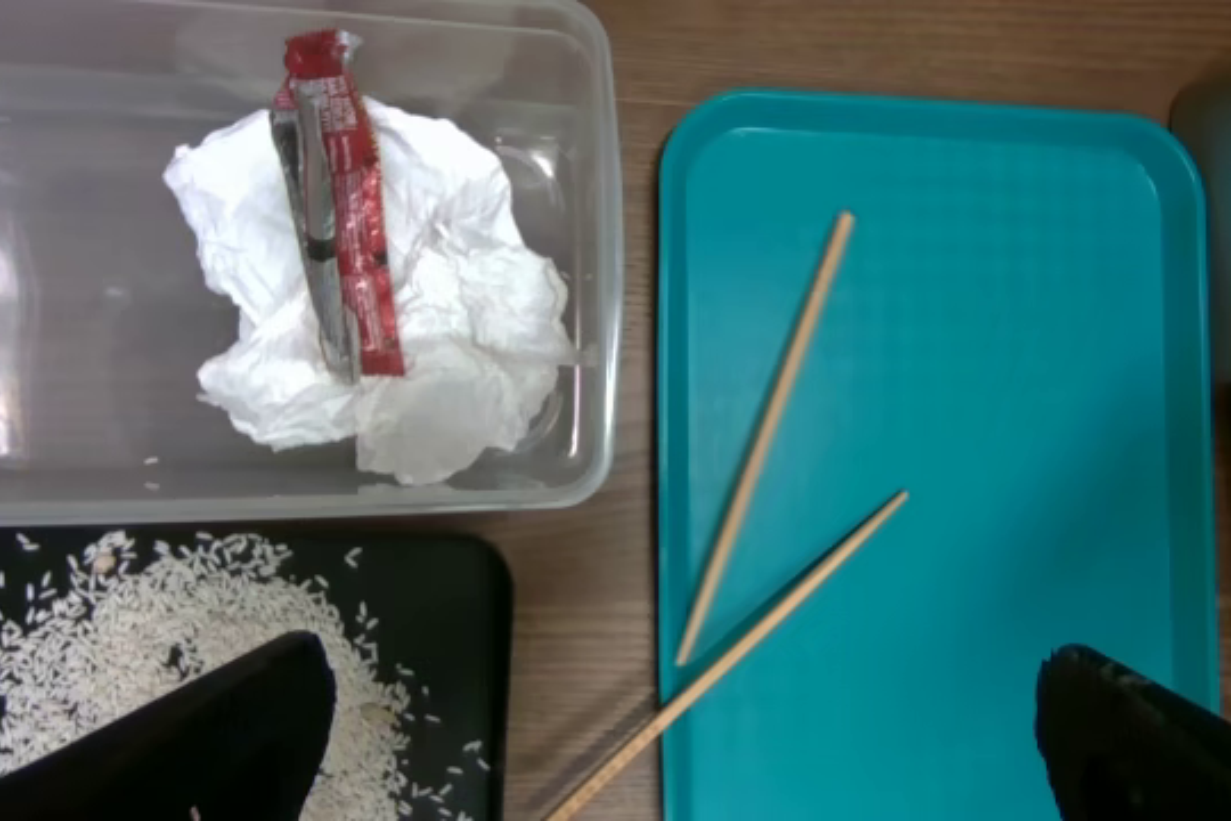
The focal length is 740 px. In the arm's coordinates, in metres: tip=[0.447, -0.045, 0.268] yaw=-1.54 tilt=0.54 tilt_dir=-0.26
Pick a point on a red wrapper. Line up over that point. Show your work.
Red wrapper: pixel (318, 53)
Where the gripper would land: (589, 511)
Error right in the picture: about -0.101 m
Error up in the picture: about 0.163 m
Picture right, in the arm's axes = (cos(yaw), sin(yaw)) = (cos(-1.54), sin(-1.54)) = (0.031, -1.000)
Picture up, in the arm's axes = (-sin(yaw), cos(yaw)) = (1.000, 0.031)
Move = error right * picture right + error up * picture up = -0.101 * (0.031, -1.000) + 0.163 * (1.000, 0.031) = (0.160, 0.106) m
New position = tip + move = (0.447, -0.045) + (0.160, 0.106) = (0.607, 0.061) m
Length of the move = sqrt(0.160^2 + 0.106^2) = 0.192 m
Lined up already (within 0.02 m)? 0.192 >= 0.02, so no
